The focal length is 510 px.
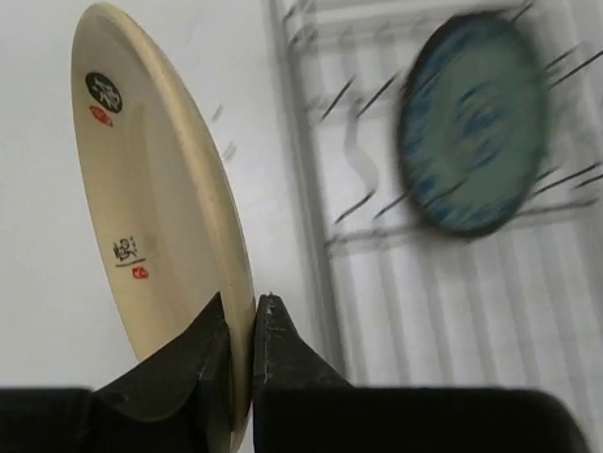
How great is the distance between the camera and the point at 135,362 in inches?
15.34

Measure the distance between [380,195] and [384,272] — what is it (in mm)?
63

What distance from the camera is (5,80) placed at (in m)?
0.43

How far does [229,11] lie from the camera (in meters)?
0.45

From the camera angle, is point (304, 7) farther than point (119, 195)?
Yes

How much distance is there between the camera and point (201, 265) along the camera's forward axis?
6.41 inches

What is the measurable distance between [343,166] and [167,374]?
1.166 feet

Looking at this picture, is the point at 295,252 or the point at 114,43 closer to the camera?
the point at 114,43

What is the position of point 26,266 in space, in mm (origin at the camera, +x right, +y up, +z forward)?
(-224, -33, 401)

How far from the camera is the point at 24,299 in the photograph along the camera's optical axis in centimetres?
39.6

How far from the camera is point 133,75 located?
147 mm

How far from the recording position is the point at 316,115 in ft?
1.42

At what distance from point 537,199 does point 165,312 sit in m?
0.35

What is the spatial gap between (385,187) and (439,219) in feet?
0.23

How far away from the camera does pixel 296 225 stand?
1.364 ft

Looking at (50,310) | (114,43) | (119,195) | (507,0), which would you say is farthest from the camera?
(507,0)

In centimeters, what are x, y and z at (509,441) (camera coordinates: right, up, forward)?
(1.3, -1.3, 3.2)

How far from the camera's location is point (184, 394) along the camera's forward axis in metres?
0.07

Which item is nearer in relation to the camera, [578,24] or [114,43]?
[114,43]

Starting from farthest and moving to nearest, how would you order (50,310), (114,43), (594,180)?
(594,180) > (50,310) > (114,43)

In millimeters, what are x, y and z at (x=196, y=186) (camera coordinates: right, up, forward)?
(-23, 9, 111)

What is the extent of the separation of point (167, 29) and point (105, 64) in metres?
0.33

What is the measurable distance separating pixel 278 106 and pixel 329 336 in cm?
19.4
